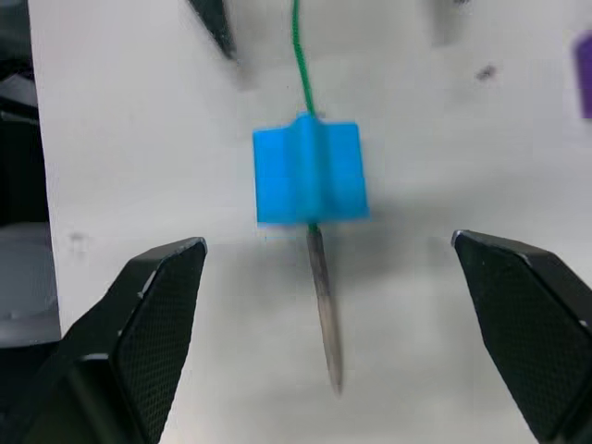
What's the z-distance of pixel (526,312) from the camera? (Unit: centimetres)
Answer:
7.0 centimetres
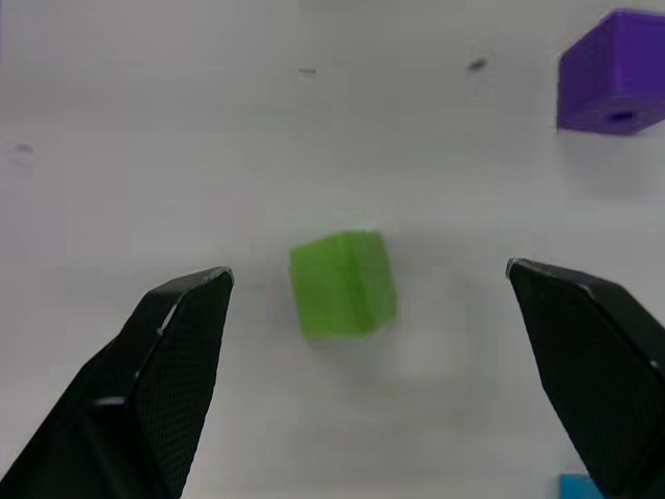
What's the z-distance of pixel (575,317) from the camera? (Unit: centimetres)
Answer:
7.4 centimetres
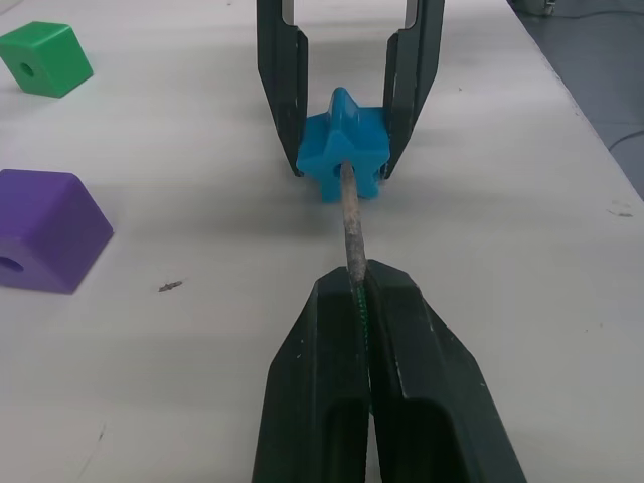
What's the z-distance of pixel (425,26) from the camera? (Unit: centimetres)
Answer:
12.8 centimetres
